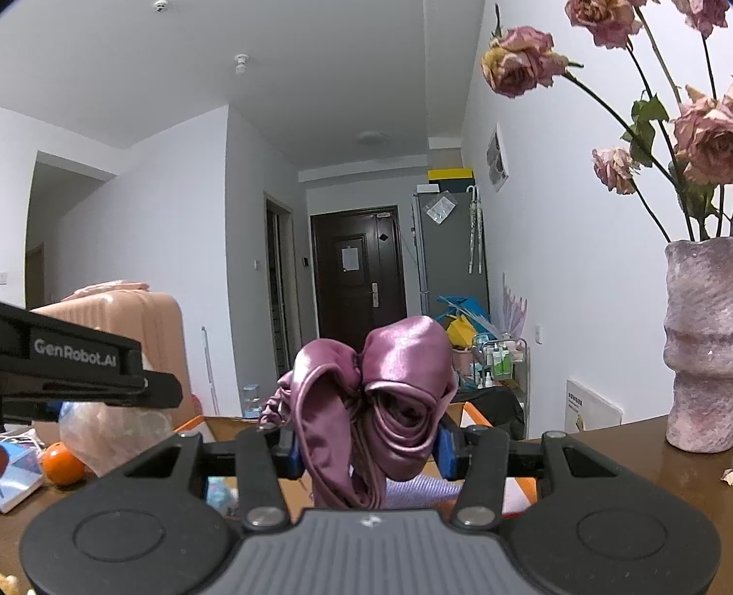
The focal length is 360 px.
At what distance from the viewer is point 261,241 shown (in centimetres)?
329.7

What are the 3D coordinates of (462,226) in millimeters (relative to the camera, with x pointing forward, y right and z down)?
(2788, 772, -581)

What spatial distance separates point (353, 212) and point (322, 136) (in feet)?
4.286

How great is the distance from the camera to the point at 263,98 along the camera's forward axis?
262.3cm

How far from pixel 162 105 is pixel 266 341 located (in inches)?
92.31

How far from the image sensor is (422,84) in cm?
261.7

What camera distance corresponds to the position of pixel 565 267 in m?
1.196

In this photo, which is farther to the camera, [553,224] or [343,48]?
[343,48]

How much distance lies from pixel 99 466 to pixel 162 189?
3198 mm

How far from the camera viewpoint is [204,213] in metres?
2.599

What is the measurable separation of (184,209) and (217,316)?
3.086 feet

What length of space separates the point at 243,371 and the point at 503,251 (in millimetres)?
2126

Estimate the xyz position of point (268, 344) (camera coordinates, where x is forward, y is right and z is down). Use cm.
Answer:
(326.0, -92.3, 43.1)

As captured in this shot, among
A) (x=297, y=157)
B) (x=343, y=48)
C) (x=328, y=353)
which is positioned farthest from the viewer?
(x=297, y=157)

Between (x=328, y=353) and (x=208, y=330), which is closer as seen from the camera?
(x=328, y=353)

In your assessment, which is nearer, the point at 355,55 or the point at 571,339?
the point at 571,339

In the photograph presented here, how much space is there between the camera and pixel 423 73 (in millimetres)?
2426

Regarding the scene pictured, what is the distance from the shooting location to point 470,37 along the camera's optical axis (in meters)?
1.786

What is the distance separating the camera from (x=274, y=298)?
3589 millimetres

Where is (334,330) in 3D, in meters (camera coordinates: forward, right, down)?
(4.738, -0.429, 0.442)

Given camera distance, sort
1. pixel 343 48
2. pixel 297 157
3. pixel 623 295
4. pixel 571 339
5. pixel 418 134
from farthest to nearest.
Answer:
pixel 297 157 → pixel 418 134 → pixel 343 48 → pixel 571 339 → pixel 623 295

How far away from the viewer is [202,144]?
102.74 inches

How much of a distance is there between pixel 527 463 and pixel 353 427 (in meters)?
0.059
